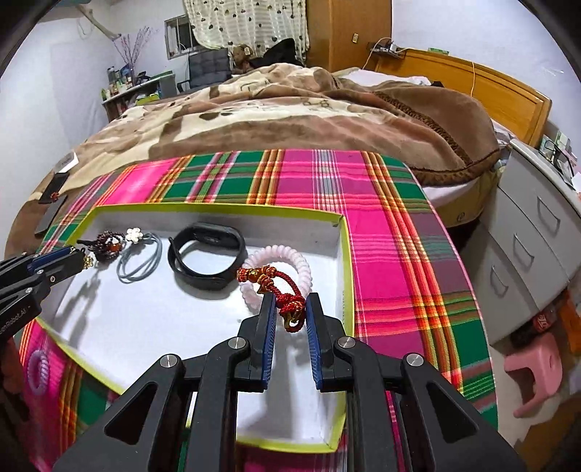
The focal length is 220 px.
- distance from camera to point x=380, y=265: 17 cm
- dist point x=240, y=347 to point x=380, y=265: 13 cm
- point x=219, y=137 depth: 51 cm
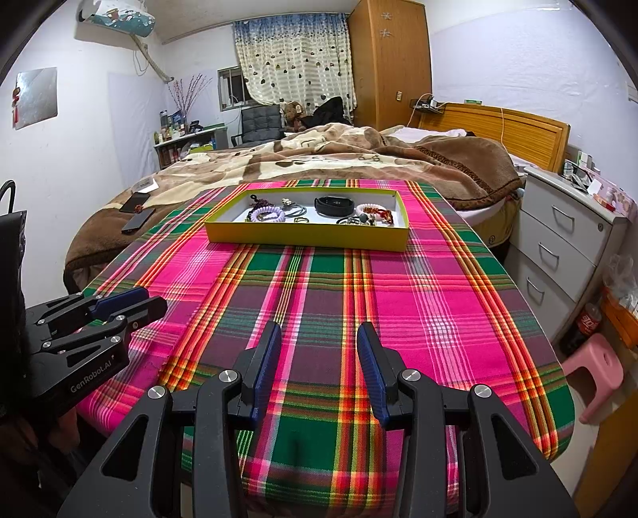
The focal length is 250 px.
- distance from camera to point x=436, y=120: 159 cm
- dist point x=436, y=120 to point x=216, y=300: 213 cm
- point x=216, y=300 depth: 24 cm
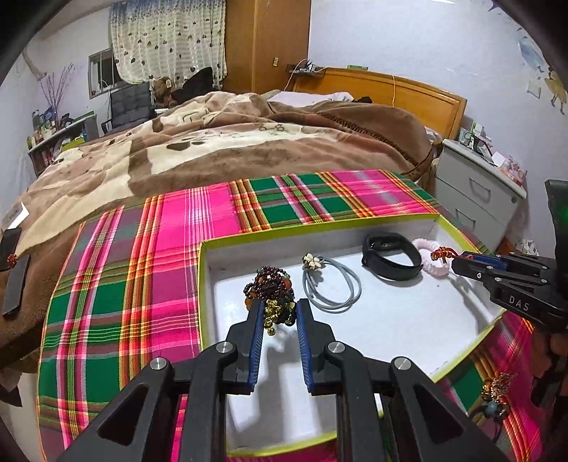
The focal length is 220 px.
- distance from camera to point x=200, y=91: 170 cm
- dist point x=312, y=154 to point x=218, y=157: 26 cm
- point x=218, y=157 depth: 52 cm
